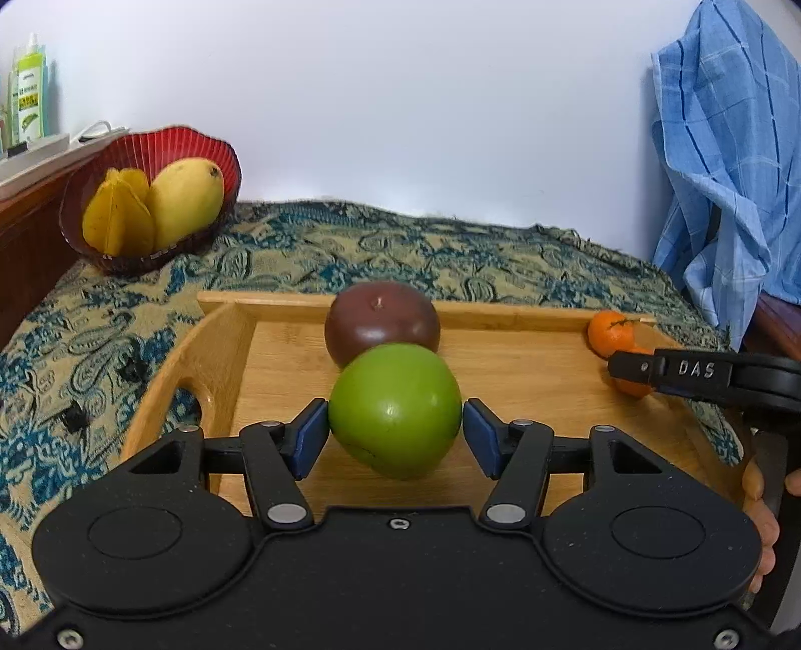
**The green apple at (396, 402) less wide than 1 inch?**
no

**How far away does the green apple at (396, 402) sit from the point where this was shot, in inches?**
around 5.1 inches

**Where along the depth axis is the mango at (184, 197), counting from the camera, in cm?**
around 28.7 centimeters

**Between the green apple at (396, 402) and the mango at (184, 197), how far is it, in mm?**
around 285 millimeters

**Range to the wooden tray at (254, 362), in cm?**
around 21.0 centimeters

